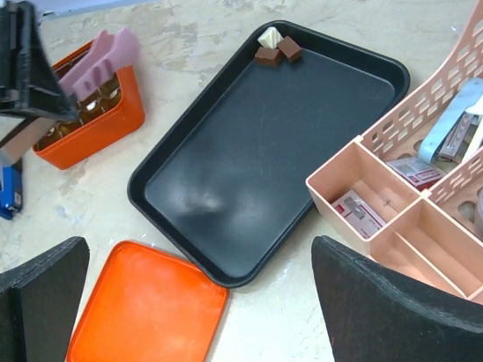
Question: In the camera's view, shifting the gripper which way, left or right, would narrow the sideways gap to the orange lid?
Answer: left

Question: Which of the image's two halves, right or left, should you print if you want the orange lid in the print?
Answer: left

